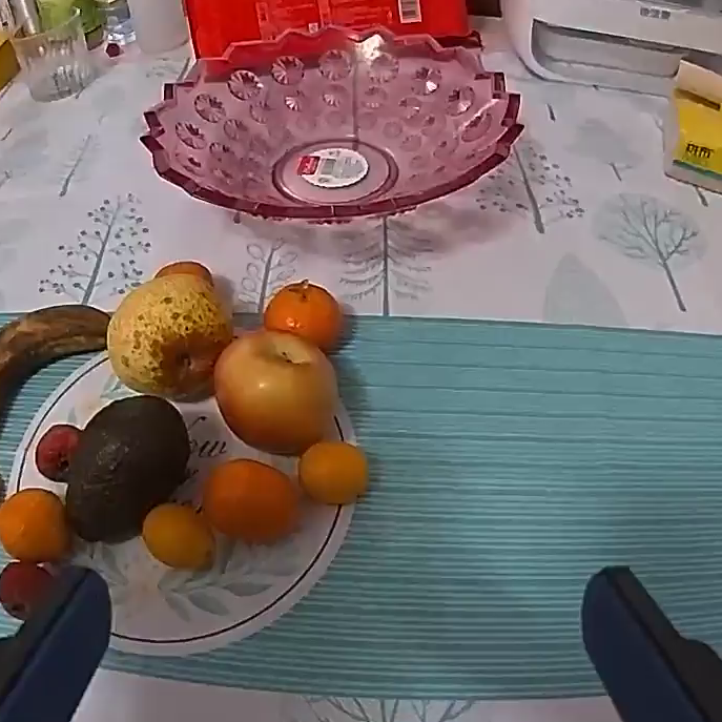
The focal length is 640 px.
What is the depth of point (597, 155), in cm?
50.6
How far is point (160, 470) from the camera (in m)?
0.307
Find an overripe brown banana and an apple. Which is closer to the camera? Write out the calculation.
Overripe brown banana: at (42, 336), depth ≈ 37.6 cm
Apple: at (276, 384), depth ≈ 31.3 cm
Compare the depths: 31.3 < 37.6
Closer: apple
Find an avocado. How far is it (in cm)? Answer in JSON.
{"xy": [130, 459], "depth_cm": 30.2}
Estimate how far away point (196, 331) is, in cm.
33.6
